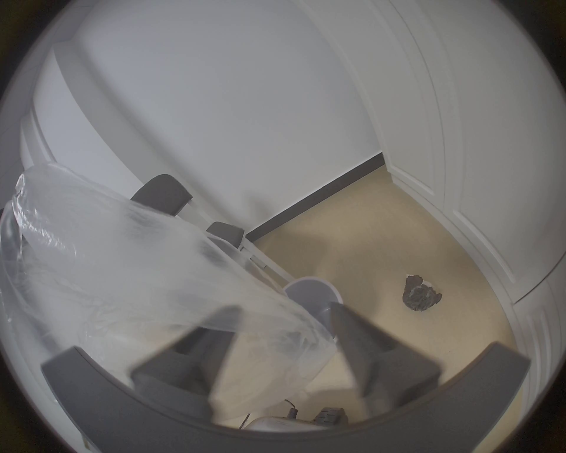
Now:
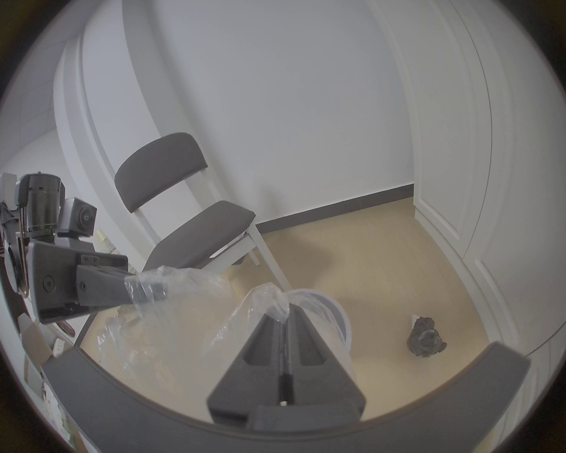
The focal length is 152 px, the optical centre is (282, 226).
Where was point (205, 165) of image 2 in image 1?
[190, 197]
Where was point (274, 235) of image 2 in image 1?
[270, 236]
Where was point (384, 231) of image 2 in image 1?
[367, 203]
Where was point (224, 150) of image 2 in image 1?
[202, 175]
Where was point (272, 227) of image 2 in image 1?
[267, 229]
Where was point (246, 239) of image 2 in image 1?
[242, 252]
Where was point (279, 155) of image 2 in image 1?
[252, 165]
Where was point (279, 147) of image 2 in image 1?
[250, 157]
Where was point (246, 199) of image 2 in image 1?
[236, 211]
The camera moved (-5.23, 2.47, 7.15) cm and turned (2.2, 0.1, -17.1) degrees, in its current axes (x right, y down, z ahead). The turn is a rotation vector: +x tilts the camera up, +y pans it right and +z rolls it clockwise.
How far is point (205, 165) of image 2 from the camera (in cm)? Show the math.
In image 1: (190, 197)
Lens distortion: too large to triangulate
Depth ~ 58.0 cm
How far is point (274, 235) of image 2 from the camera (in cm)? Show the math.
In image 1: (270, 236)
Lens distortion: small
Corrected for the turn = (270, 236) rotated by (-2.2, -0.1, 17.1) degrees = (266, 238)
Shift in x = 266 - 274 = -8 px, too small to triangulate
Depth ~ 107.0 cm
